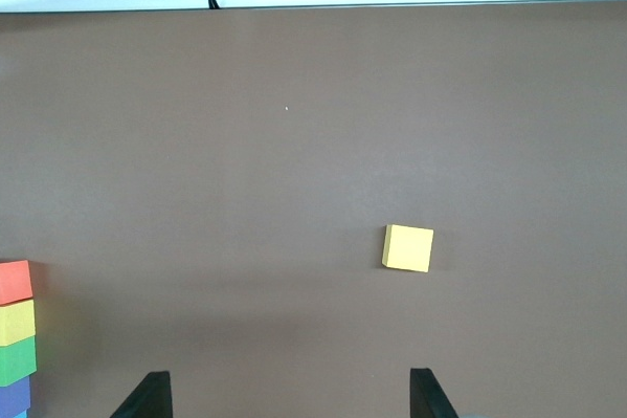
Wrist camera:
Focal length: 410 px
[request] How far is it from the fingertips to the stray yellow cube seen at (406,250)? Give it in inches. Roughly is fine. Spell it out.
[reply] eighteen inches
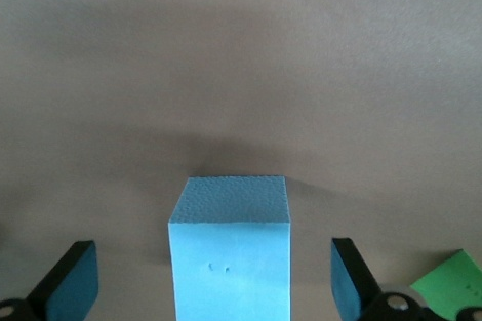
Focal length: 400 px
[request] How far is it from the fingertips to the green block seen at (457,284)? Give it in inches. Roughly is fine. Spell it out.
[reply] six inches
